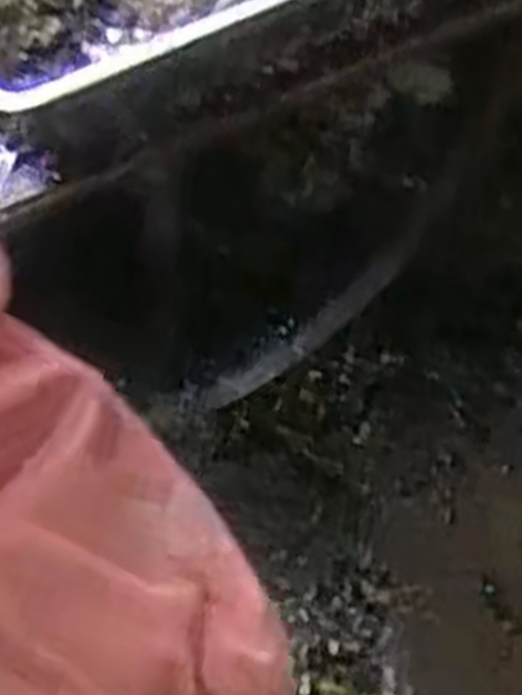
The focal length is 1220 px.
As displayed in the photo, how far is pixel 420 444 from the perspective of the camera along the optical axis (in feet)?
2.155

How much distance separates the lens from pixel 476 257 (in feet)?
2.493

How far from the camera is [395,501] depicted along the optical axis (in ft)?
2.094

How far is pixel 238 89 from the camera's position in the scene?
0.612m

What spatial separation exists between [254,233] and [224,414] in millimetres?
99

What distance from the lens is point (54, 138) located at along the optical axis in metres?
0.613

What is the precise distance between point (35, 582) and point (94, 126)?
0.331 metres

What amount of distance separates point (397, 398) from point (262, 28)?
0.699 ft

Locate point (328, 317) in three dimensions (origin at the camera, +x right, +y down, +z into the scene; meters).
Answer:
(0.038, -0.017, 0.690)

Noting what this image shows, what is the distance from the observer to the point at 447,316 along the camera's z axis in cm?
70.2

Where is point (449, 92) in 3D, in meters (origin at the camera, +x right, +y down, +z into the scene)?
(0.113, -0.152, 0.717)

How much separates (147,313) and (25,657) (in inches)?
14.77

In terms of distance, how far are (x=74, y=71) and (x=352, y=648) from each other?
0.315 meters

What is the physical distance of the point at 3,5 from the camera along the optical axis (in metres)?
0.683

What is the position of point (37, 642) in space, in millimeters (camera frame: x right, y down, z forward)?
(-57, 75, 323)

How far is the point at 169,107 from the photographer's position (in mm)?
610

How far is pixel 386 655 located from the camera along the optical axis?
22.94 inches

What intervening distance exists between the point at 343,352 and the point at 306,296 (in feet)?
0.132
